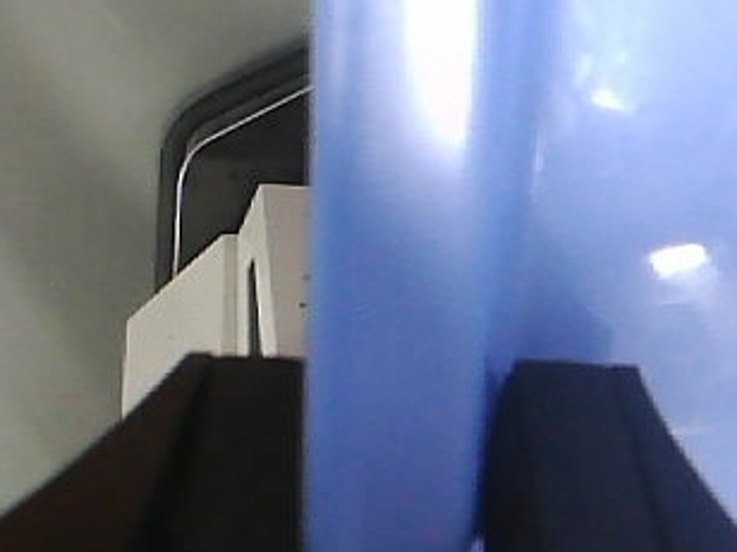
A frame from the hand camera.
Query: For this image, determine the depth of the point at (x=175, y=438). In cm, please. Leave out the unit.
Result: 9.6
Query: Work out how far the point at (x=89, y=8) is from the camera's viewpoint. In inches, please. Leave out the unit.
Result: 41.1
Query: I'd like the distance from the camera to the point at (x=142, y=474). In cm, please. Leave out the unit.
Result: 9.0
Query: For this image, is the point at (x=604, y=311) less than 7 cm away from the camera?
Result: no
